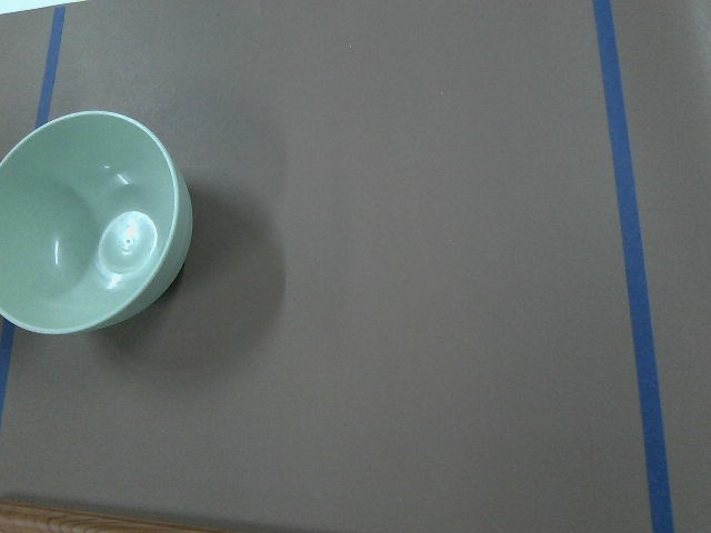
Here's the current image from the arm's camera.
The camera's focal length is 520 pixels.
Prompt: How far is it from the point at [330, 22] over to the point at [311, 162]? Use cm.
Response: 10.6 cm

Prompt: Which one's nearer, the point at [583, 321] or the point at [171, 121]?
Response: the point at [583, 321]

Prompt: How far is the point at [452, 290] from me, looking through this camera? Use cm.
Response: 30.3 cm

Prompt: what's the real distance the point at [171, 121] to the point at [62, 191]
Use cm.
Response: 8.7 cm

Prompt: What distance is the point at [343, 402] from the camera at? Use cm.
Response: 30.0 cm

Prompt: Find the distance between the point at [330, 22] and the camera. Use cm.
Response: 36.3 cm

